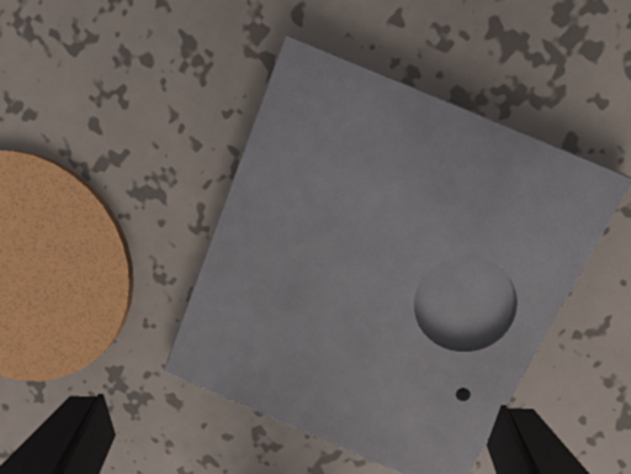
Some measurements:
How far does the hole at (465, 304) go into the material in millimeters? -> 4 millimeters.
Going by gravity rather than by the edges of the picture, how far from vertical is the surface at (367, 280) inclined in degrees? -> 90 degrees.
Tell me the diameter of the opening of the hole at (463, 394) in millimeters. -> 6 millimeters.
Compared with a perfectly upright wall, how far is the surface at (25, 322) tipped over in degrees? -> 90 degrees.
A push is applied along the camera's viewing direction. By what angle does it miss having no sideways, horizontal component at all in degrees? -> 12 degrees.
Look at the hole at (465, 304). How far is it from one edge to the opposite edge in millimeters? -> 37 millimeters.
